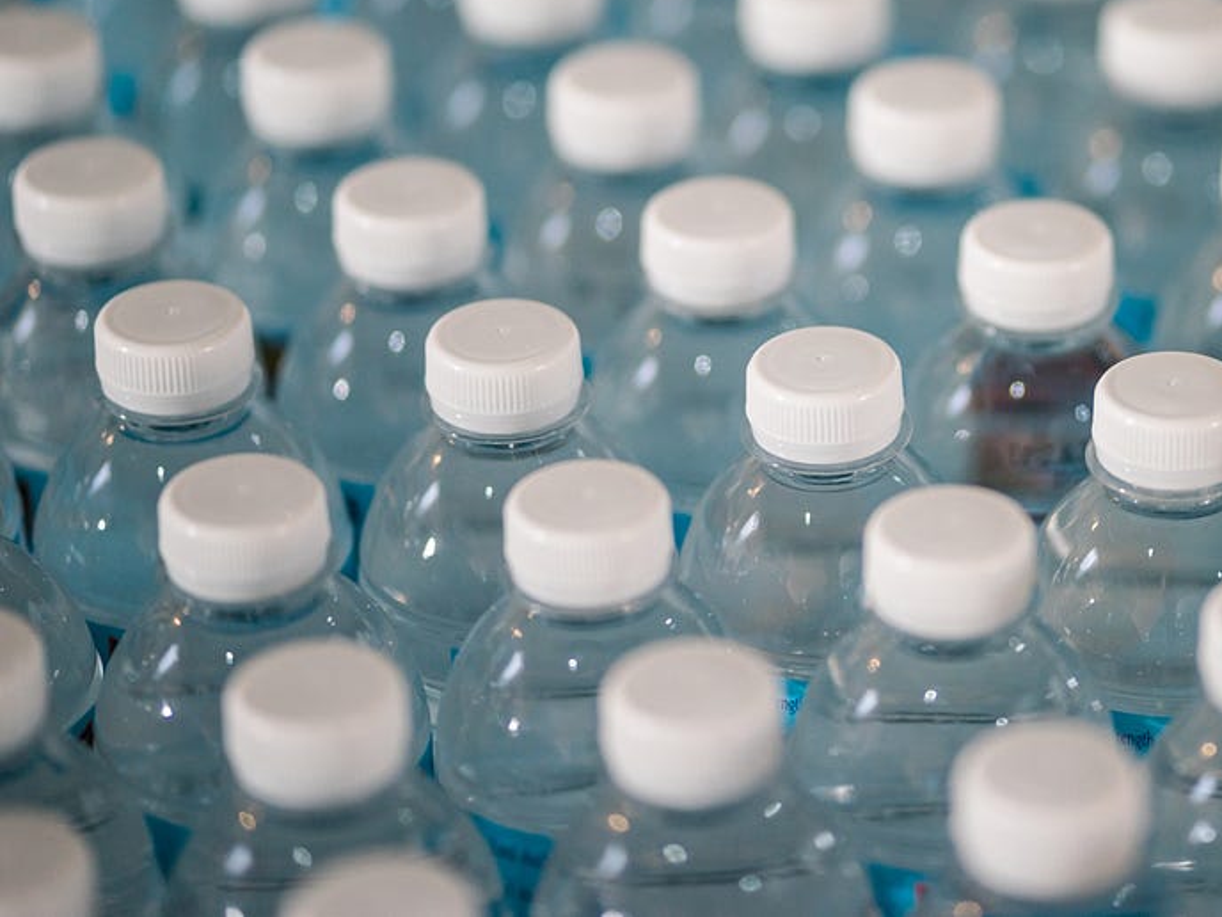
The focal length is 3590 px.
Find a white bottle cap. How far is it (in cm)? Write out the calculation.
Location: (1048, 811)
Opposite edges: (951, 798), (1148, 823)
Apparent size = √((1148 - 951)² + (823 - 798)²) = 199 px
Physical size ≈ 3.0 cm
Depth = focal length · physical size / apparent size = 3590 · 3.0 / 199 = 54.1 cm
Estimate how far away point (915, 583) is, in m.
0.59
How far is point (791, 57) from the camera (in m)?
0.83
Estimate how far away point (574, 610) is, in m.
0.61
